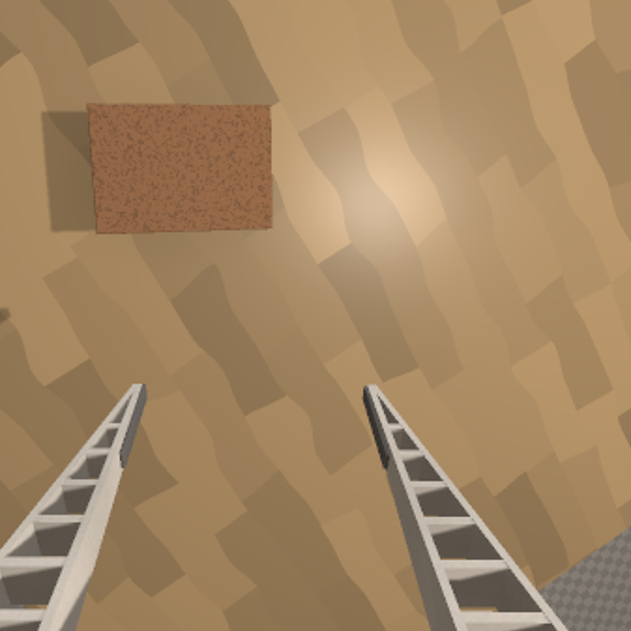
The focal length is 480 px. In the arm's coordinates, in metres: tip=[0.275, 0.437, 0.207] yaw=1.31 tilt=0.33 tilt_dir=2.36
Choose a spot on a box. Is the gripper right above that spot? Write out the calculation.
Box: at (180, 167)
Where the gripper would land: (204, 276)
Offset right in the image ~ -0.021 m
Offset up in the image ~ 0.090 m
Image right, in the arm's axes = (cos(yaw), sin(yaw)) = (cos(1.31), sin(1.31)) = (0.258, 0.966)
Image up, in the arm's axes = (-sin(yaw), cos(yaw)) = (-0.966, 0.258)
Move = offset right * image right + offset up * image up = -0.021 * (0.258, 0.966) + 0.090 * (-0.966, 0.258) = (-0.092, 0.003) m
Target = tip + move = (0.275, 0.437) + (-0.092, 0.003) = (0.183, 0.440) m
Length of the move = sqrt((-0.092)**2 + 0.003**2) = 0.092 m
Lined up (within 0.02 m)? 0.092 >= 0.02, so no
